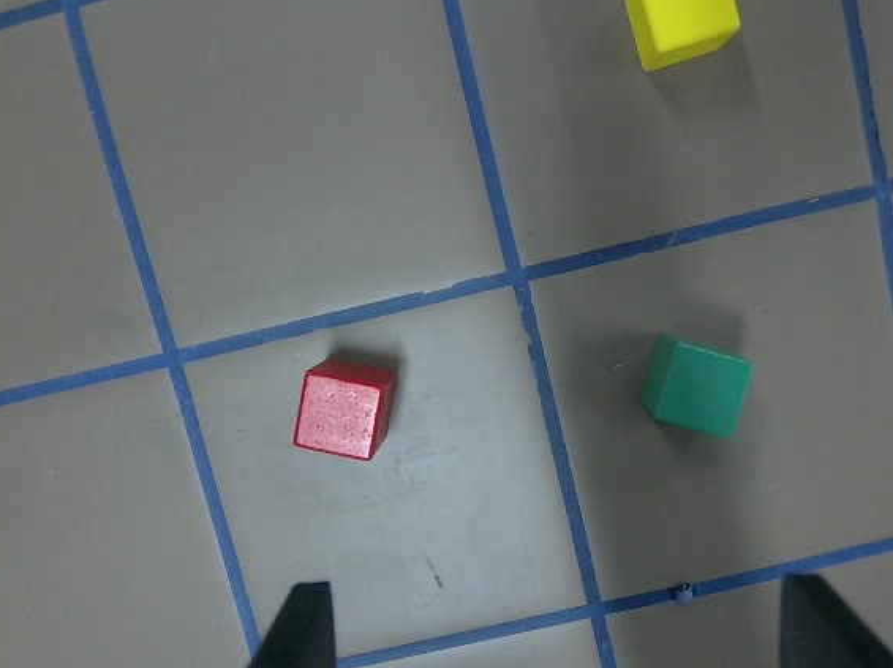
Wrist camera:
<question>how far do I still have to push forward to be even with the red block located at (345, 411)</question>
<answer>0.28 metres</answer>
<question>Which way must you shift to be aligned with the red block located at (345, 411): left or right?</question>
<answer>Left</answer>
